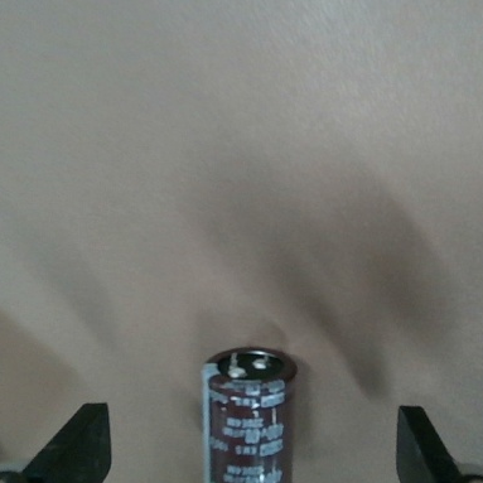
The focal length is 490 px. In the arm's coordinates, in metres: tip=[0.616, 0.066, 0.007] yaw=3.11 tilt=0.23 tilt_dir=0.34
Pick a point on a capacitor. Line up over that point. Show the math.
Capacitor: pixel (247, 390)
Spot straight below the gripper: (253, 432)
Offset right in the picture: about 0.002 m
Offset up in the picture: about 0.022 m
Picture right, in the arm's axes = (cos(yaw), sin(yaw)) = (cos(3.11), sin(3.11)) = (-1.000, 0.032)
Picture up, in the arm's axes = (-sin(yaw), cos(yaw)) = (-0.032, -1.000)
Move = offset right * picture right + offset up * picture up = 0.002 * (-1.000, 0.032) + 0.022 * (-0.032, -1.000) = (-0.003, -0.022) m
Target = tip + move = (0.616, 0.066) + (-0.003, -0.022) = (0.613, 0.044) m
Length of the move = sqrt((-0.003)^2 + (-0.022)^2) = 0.022 m
Lined up before the move (within 0.02 m)? 0.022 >= 0.02, so no
